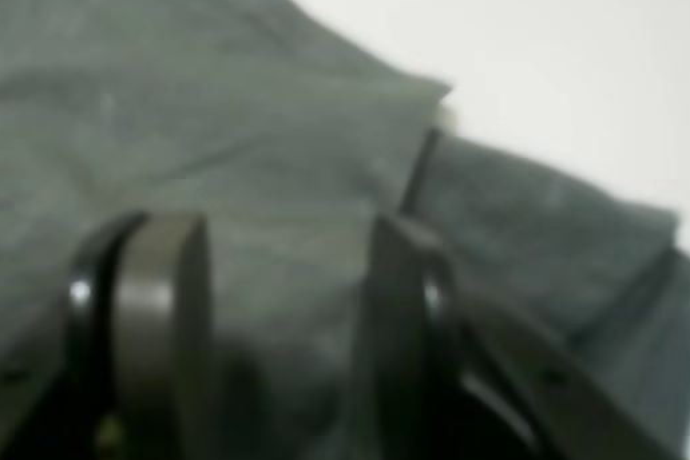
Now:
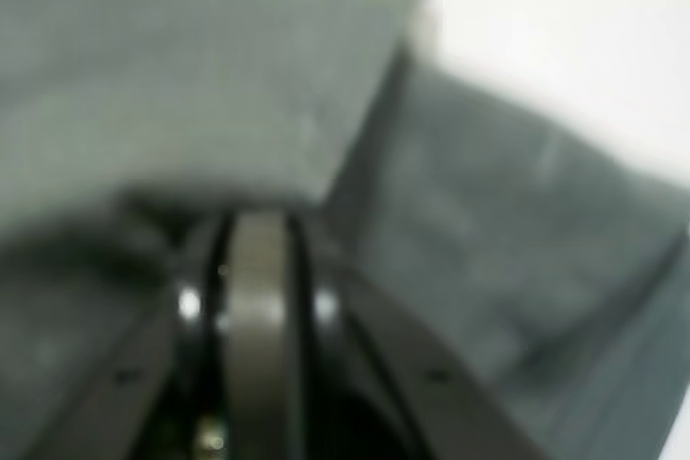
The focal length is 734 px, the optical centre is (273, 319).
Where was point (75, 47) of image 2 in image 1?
[199, 136]
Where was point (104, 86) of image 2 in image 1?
[221, 160]
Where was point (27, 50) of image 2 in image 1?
[166, 140]
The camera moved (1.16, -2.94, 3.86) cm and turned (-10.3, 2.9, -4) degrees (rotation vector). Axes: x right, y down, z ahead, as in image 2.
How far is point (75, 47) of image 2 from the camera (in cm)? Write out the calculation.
Match in image 1: (199, 136)
Lens distortion: small
Corrected for the turn = (199, 136) rotated by (10.3, -2.9, 4) degrees = (174, -21)
Shift in x = 174 - 75 = 99 px
Pixels from centre = 174 - 273 = -99 px
Depth = (focal length * move right - pixels from centre * move ahead) / shift = (734 * 1.16 - (-99) * 3.86) / 99 = (851.44 - (-382.14)) / 99 = 1233.58 / 99 = 12.5 cm
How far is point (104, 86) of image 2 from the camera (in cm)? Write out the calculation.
Match in image 1: (221, 160)
Lens distortion: small
Corrected for the turn = (221, 160) rotated by (10.3, -2.9, 4) degrees = (196, 9)
Shift in x = 196 - 104 = 92 px
Pixels from centre = 196 - 273 = -77 px
Depth = (focal length * move right - pixels from centre * move ahead) / shift = (734 * 1.16 - (-77) * 3.86) / 92 = (851.44 - (-297.22)) / 92 = 1148.66 / 92 = 12.5 cm
